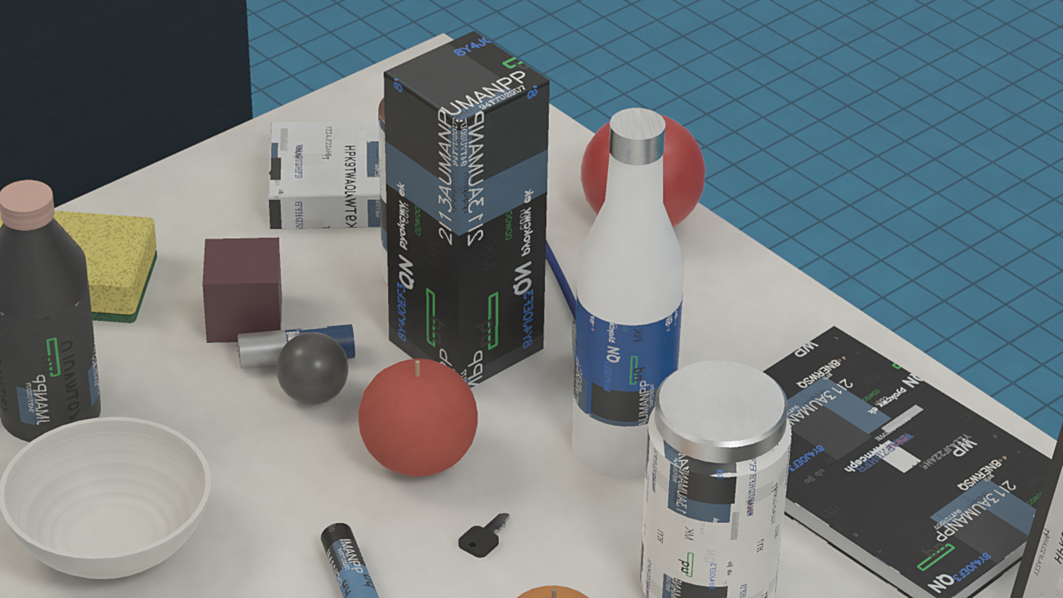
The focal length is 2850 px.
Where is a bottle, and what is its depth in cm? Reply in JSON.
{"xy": [43, 319], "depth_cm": 162.1}
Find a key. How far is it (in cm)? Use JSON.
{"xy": [483, 536], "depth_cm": 161.6}
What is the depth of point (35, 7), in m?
2.114
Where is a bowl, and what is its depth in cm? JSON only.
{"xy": [105, 495], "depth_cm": 163.6}
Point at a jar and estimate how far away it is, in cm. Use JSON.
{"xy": [715, 483], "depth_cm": 149.4}
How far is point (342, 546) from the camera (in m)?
1.587
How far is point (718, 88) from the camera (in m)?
3.181
